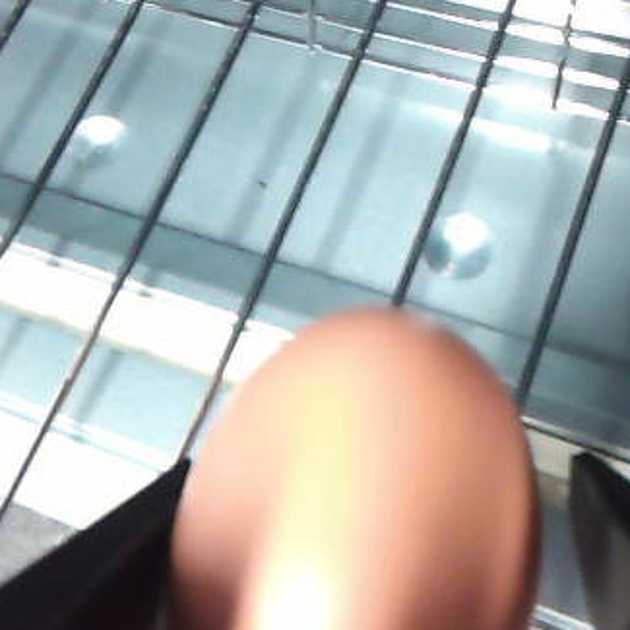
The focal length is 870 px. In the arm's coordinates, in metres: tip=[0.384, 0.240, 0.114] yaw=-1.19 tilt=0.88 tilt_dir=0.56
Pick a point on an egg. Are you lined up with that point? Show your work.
Egg: at (357, 524)
Where the gripper would land if lowered straight down: (390, 484)
Error right in the image ~ 0.003 m
Error up in the image ~ -0.012 m
Image right, in the arm's axes = (cos(yaw), sin(yaw)) = (cos(-1.19), sin(-1.19)) = (0.372, -0.928)
Image up, in the arm's axes = (-sin(yaw), cos(yaw)) = (0.928, 0.372)
Move = error right * image right + error up * image up = 0.003 * (0.372, -0.928) + (-0.012) * (0.928, 0.372) = (-0.010, -0.007) m
New position = tip + move = (0.384, 0.240) + (-0.010, -0.007) = (0.374, 0.233) m
Length of the move = sqrt((-0.010)**2 + (-0.007)**2) = 0.012 m
Lined up (within 0.02 m)? 0.012 < 0.02, so yes
